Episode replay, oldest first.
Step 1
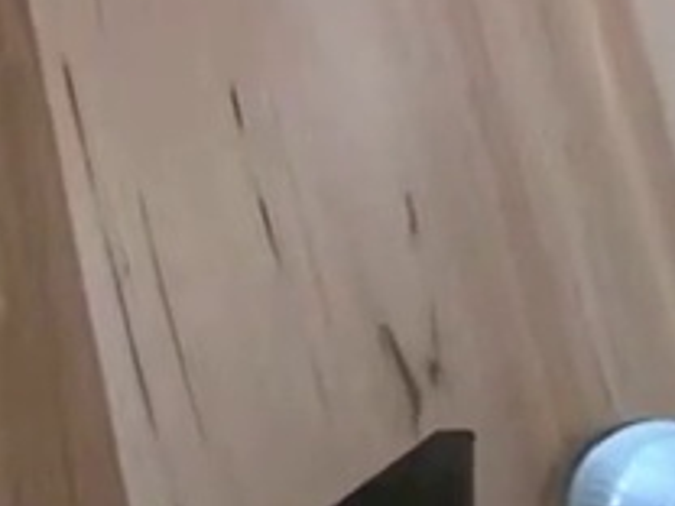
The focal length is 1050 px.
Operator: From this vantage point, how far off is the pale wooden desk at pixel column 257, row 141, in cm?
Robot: approx. 15.3cm
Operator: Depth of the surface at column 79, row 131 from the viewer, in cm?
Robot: approx. 15.5cm
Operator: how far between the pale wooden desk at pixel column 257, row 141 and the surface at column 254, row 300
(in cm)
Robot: approx. 2.2cm
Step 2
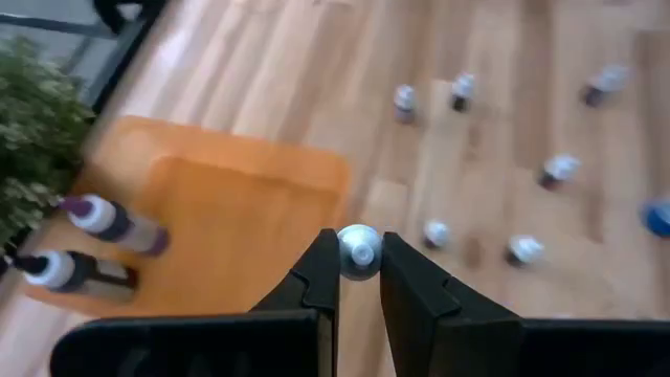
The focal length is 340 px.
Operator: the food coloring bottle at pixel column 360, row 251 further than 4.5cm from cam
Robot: yes
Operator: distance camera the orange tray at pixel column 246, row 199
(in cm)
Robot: approx. 36.8cm
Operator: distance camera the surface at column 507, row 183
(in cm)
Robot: approx. 34.9cm
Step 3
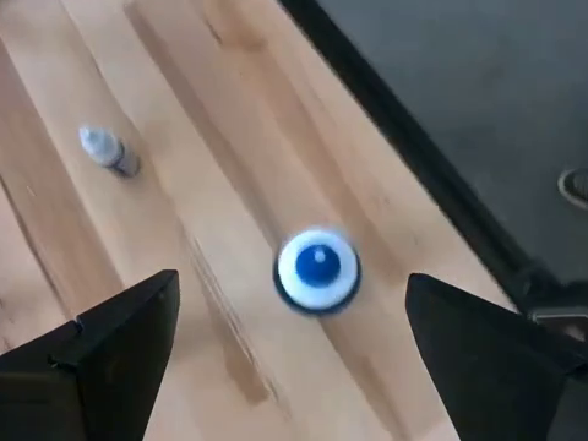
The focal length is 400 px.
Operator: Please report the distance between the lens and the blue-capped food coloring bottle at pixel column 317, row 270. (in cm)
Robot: approx. 13.2cm
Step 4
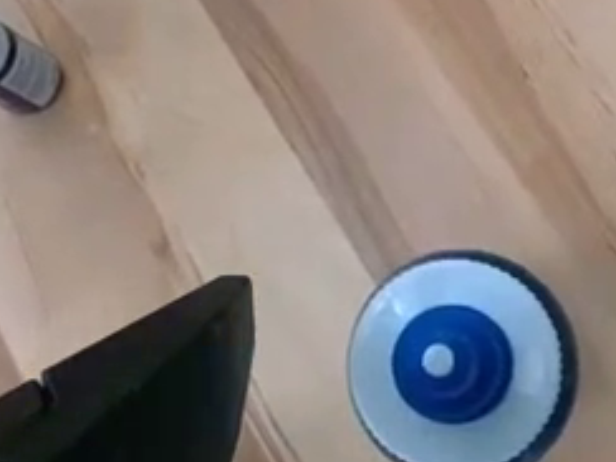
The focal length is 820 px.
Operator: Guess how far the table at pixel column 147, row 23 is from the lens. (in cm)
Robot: approx. 23.0cm
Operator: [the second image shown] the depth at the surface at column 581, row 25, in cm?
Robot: approx. 41.8cm
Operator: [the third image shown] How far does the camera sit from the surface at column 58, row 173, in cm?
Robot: approx. 25.1cm
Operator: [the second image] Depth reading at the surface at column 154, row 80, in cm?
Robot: approx. 45.0cm
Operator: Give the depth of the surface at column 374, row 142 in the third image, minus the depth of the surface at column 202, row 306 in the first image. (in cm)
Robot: 9.7cm
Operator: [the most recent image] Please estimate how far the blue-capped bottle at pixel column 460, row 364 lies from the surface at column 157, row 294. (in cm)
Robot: approx. 13.2cm
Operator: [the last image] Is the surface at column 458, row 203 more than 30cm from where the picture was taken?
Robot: no
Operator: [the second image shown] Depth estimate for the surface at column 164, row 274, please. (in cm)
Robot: approx. 34.6cm
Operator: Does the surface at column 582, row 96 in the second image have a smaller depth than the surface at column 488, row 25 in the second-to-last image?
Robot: yes
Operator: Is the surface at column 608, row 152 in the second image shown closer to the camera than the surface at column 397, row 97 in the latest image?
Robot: no
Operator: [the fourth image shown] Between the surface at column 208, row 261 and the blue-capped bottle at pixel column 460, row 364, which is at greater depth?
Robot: the surface at column 208, row 261
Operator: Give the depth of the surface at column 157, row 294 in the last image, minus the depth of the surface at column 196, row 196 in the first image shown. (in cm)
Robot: 6.4cm
